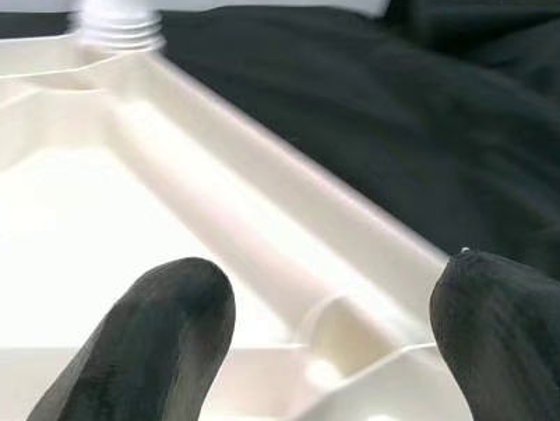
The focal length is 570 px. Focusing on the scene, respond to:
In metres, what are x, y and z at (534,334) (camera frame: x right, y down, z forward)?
(0.031, 0.015, 0.067)

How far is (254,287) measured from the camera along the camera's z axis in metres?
0.232

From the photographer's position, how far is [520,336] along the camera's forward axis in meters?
0.069

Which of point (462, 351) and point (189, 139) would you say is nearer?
point (462, 351)

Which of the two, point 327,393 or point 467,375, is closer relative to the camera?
point 467,375

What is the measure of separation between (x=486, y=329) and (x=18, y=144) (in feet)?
0.923

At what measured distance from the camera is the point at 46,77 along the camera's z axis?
0.322 m

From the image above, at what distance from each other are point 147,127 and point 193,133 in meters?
0.026

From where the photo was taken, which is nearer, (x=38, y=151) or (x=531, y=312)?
(x=531, y=312)

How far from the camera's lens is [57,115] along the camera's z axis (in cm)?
31.8

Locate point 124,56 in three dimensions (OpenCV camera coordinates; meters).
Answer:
(-0.095, -0.094, 0.356)

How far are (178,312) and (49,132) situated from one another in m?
0.266

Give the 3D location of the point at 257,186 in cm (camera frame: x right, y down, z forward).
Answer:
(-1.1, -1.2, 29.3)

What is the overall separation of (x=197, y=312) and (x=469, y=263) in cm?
4.4

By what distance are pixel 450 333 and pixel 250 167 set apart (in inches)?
8.53

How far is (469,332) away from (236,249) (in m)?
0.171

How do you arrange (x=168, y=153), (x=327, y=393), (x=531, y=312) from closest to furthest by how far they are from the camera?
(x=531, y=312) → (x=327, y=393) → (x=168, y=153)

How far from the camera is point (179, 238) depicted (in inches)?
10.31

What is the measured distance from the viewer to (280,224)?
0.871ft

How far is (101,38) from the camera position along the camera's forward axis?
359 millimetres

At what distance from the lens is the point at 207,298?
90mm

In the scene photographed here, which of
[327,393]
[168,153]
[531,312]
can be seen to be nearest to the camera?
[531,312]

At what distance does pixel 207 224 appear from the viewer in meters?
0.263
